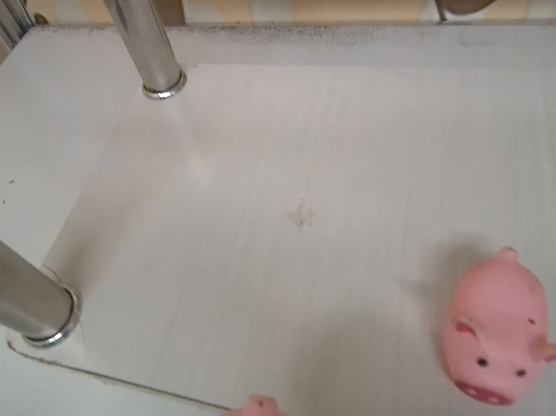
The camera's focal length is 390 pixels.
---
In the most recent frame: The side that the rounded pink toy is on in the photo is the right.
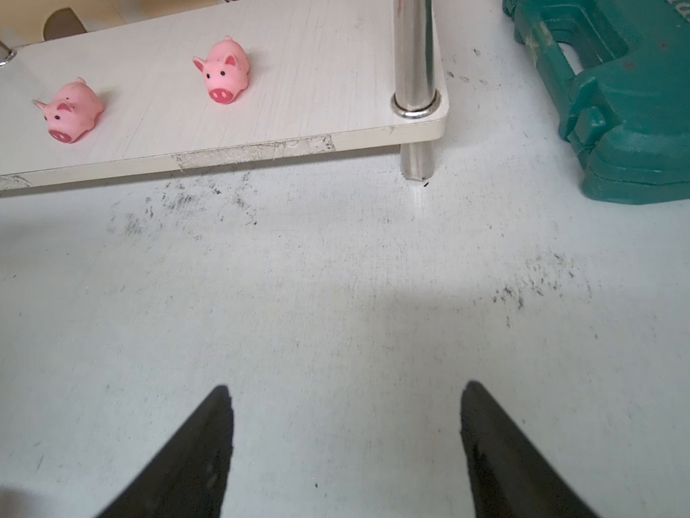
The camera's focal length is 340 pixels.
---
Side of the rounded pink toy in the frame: left.
